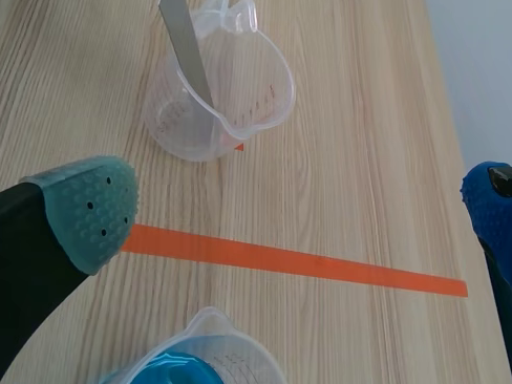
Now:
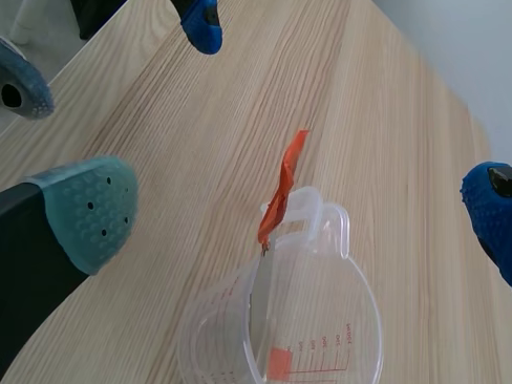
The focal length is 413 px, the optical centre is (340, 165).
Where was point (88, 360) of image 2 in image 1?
[80, 130]
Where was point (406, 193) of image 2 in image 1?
[333, 20]
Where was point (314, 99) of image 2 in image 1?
out of view
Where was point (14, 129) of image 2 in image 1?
out of view
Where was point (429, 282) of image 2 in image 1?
[362, 90]
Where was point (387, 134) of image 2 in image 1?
out of view
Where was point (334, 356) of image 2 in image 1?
[265, 110]
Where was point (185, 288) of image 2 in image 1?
[142, 86]
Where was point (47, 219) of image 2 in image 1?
on the gripper
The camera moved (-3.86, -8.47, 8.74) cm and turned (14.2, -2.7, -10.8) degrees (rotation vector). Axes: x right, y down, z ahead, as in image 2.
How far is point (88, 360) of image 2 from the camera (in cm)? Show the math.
In image 1: (80, 130)
Lens distortion: small
Without the rotation = (80, 130) rotated by (-14.2, 2.7, 10.8) degrees = (109, 187)
Shift in y = 187 − 360 = -173 px
Pixels from centre = 187 − 165 = 22 px
Depth = (focal length × move down − pixels from centre × move ahead) / shift = (413 × (-8.47) − 22 × 8.74) / (-173) = (-3498.11 − 192.28) / (-173) = -3690.39 / (-173) = 21.3 cm
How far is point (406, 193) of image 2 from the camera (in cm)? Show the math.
In image 1: (333, 20)
Lens distortion: small
Without the rotation = (333, 20) rotated by (-14.2, 2.7, 10.8) degrees = (369, 130)
Shift in y = 130 − 193 = -63 px
Pixels from centre = 130 − 165 = -35 px
Depth = (focal length × move down − pixels from centre × move ahead) / shift = (413 × (-8.47) − (-35) × 8.74) / (-63) = (-3498.11 − (-305.9)) / (-63) = -3192.21 / (-63) = 50.7 cm
